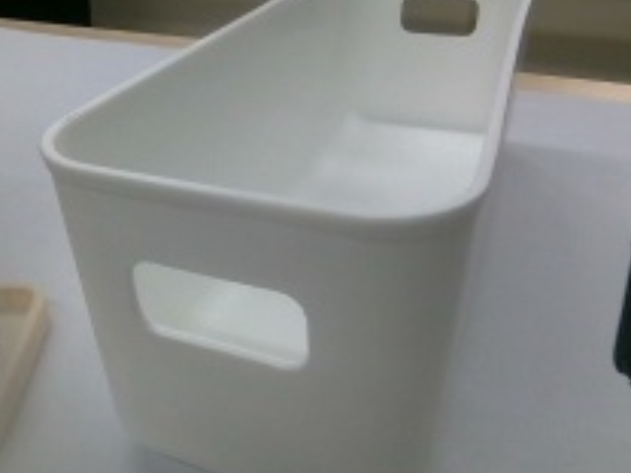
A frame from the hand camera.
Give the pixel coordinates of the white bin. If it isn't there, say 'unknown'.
column 235, row 213
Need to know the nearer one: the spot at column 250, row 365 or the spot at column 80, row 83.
The spot at column 250, row 365
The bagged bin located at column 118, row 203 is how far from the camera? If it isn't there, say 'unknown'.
unknown
